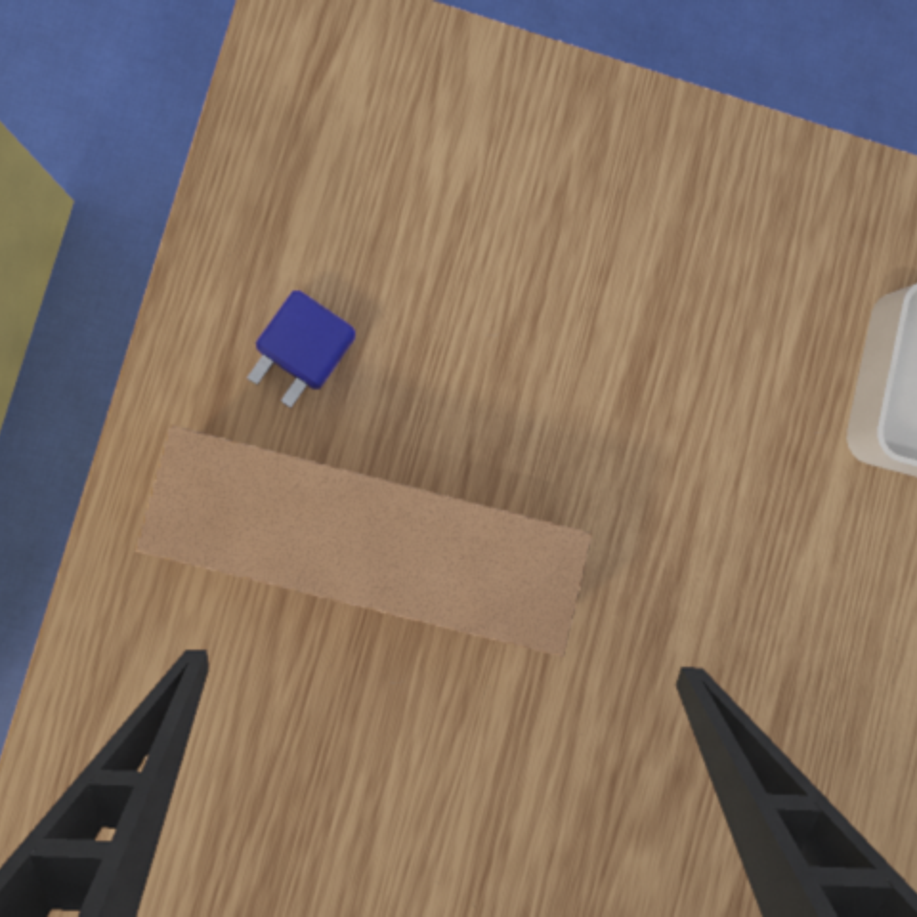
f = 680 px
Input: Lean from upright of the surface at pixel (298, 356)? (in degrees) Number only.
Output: 89
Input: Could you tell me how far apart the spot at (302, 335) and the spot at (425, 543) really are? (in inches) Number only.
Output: 5.1
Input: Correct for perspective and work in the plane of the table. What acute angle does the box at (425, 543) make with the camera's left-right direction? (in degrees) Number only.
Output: 14
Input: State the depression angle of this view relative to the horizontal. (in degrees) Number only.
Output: 80
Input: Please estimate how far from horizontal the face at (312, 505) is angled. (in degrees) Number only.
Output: 0
